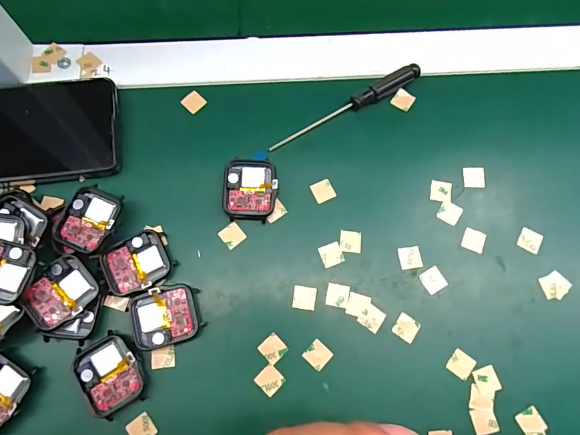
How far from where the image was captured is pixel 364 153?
29.8 centimetres

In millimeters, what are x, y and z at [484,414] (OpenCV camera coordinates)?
(125, 128, 256)

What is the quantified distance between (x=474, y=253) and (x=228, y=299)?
0.18 m

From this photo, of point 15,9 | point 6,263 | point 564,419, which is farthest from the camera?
point 15,9

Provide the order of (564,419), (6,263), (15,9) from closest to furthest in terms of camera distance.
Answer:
1. (6,263)
2. (564,419)
3. (15,9)

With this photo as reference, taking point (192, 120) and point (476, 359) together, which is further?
point (192, 120)

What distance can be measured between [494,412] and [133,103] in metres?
0.34

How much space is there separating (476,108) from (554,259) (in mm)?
128

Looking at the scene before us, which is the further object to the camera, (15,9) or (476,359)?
(15,9)

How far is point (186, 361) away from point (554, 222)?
0.28 metres

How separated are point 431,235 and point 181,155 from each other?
0.20 metres

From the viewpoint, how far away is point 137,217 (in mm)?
274

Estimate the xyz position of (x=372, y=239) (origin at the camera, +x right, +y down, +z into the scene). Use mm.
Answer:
(59, 16, 282)

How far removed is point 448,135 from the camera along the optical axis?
308 mm

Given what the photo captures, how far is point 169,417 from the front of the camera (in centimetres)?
24.4

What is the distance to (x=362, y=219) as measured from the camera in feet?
0.93

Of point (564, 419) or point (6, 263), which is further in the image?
point (564, 419)

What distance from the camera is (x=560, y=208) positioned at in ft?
0.97

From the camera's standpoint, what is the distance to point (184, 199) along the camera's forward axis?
279mm

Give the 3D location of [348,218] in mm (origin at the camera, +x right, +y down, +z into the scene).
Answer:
(43, 1, 285)

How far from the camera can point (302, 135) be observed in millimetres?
298

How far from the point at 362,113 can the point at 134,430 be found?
10.86 inches

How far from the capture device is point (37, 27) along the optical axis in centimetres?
31.4
